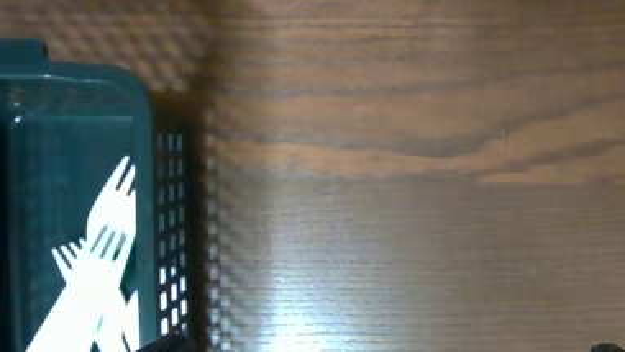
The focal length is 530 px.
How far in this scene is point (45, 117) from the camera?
0.313 metres

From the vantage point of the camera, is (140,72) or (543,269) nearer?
(543,269)

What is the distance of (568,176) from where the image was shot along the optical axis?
0.278 metres

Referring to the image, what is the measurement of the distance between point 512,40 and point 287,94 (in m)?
0.126

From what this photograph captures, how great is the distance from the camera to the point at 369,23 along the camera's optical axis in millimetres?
290

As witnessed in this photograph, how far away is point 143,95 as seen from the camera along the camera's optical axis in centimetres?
22.4

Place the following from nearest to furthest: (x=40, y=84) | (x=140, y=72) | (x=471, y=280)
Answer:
(x=40, y=84) < (x=471, y=280) < (x=140, y=72)

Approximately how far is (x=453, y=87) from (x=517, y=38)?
0.044 m

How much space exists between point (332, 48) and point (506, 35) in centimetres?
9.5

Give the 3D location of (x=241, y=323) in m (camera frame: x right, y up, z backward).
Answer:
(-0.039, -0.084, -0.309)

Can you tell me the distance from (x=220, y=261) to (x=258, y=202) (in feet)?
0.131

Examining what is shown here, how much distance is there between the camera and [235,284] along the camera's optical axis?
1.010 feet

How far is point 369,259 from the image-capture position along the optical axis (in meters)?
0.296

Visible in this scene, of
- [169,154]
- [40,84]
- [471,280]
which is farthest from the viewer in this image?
[471,280]

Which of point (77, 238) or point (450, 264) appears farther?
point (77, 238)

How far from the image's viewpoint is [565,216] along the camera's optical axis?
28.0 centimetres

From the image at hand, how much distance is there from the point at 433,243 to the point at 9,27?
26.3 centimetres

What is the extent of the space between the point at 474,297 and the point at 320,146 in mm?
121

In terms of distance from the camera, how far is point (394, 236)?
29.4cm

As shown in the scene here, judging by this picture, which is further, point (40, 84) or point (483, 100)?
point (483, 100)

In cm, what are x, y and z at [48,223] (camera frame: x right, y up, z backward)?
(-14.5, -2.7, -31.7)

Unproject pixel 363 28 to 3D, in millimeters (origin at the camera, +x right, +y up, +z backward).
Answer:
(28, 80, -291)

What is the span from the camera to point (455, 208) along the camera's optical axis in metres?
0.288
